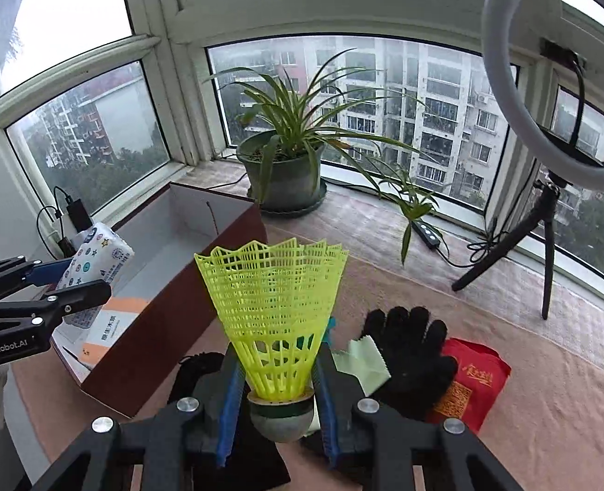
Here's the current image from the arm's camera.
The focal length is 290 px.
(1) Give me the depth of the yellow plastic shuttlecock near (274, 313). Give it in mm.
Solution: 107 mm
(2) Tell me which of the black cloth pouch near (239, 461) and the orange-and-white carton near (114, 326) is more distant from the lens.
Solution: the orange-and-white carton
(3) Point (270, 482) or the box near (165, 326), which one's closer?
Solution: point (270, 482)
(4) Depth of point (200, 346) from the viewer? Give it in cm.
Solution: 33.2 cm
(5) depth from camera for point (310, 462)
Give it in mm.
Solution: 227 mm
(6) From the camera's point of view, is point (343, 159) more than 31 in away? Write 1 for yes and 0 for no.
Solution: 0
